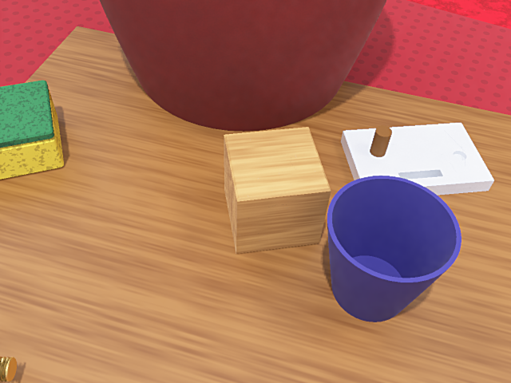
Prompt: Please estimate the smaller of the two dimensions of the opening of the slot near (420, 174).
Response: 0.3 in.

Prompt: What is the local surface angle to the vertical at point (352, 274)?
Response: 10 degrees.

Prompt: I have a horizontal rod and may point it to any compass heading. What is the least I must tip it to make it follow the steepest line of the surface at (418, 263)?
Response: 79 degrees.

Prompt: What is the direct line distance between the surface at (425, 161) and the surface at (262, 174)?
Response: 5.4 in.

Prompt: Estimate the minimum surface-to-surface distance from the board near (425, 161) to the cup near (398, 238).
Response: 1.7 in.

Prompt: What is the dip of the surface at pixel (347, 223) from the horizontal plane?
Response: 79 degrees.

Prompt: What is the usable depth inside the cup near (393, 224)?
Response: 2.3 in.

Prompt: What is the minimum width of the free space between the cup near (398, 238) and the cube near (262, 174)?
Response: 0.4 in.

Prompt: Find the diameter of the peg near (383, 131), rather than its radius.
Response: 0.5 in.

